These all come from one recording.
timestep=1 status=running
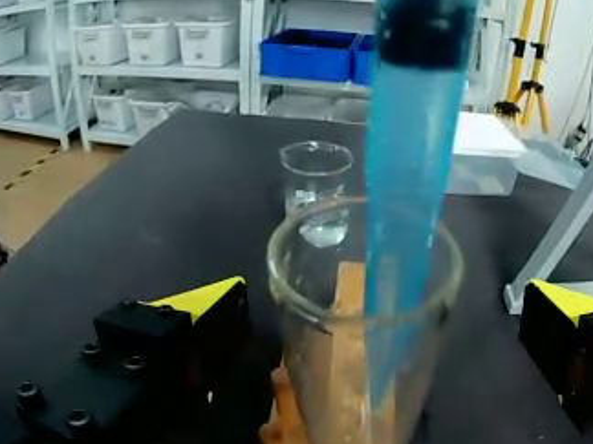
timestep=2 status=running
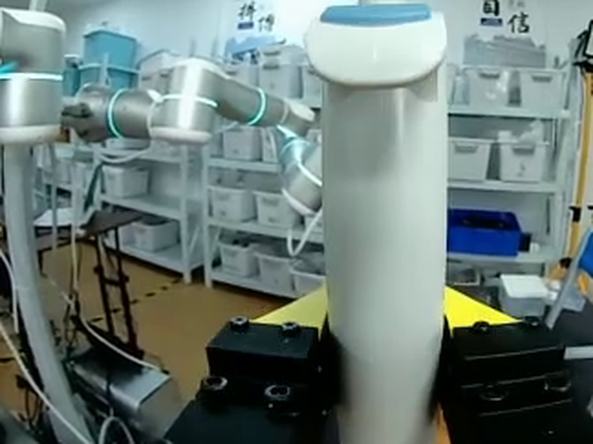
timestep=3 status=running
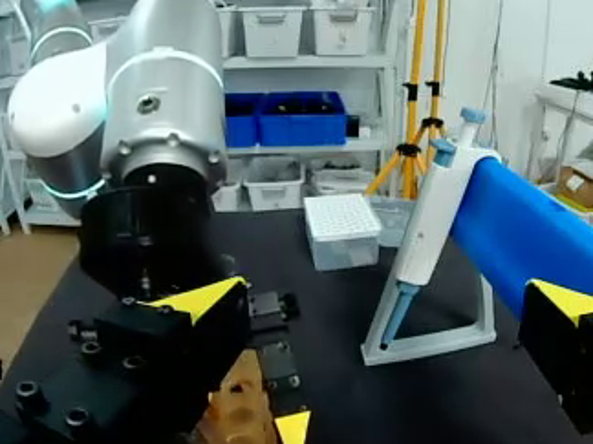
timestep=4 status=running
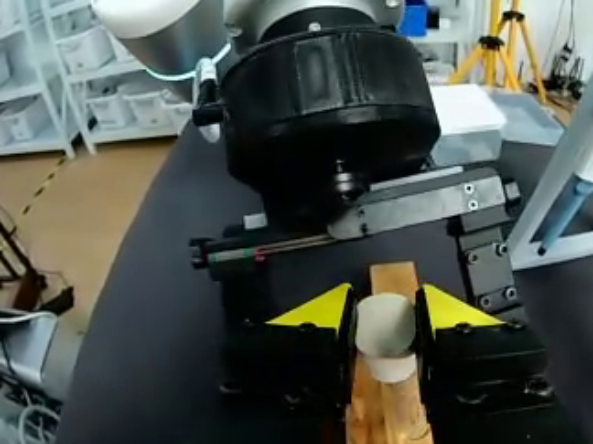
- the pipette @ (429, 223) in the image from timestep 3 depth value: 28 centimeters
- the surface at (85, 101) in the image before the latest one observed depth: 27 centimeters
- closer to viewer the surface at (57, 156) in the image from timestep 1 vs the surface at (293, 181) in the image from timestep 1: the surface at (293, 181) in the image from timestep 1
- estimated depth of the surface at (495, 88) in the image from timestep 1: 154 centimeters
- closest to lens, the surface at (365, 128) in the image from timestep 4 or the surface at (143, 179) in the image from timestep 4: the surface at (365, 128) in the image from timestep 4
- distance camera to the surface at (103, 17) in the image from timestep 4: 20 centimeters
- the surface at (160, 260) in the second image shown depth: 305 centimeters
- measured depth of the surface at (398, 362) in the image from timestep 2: 10 centimeters
